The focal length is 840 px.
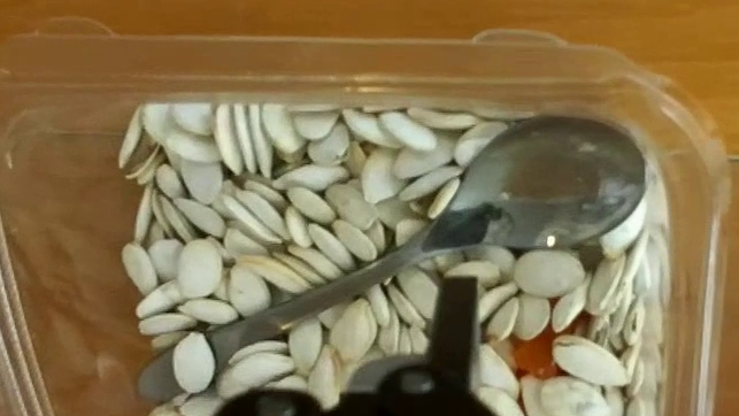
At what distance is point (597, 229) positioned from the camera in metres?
0.191

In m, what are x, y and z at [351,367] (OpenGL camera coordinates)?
(-0.005, -0.044, -0.238)

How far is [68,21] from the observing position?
263 mm

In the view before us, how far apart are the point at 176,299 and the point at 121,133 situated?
0.165 feet

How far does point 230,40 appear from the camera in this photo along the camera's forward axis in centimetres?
24.8

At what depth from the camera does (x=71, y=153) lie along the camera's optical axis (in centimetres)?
26.3

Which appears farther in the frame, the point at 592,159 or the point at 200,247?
the point at 200,247

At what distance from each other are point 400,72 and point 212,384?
0.112m

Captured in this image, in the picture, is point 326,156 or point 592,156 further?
point 326,156

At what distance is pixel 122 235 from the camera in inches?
10.51

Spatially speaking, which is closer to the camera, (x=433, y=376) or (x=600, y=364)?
(x=433, y=376)

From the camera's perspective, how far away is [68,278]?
27.3cm

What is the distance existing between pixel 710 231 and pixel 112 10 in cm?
18.0

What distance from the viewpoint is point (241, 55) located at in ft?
0.811

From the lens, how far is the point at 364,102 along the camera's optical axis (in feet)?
0.725

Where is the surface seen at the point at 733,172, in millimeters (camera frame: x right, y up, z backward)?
(97, 9, -213)

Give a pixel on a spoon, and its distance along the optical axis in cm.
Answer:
(466, 226), 20.9 cm

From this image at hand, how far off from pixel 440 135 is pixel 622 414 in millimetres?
88

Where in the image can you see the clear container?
[309, 62]
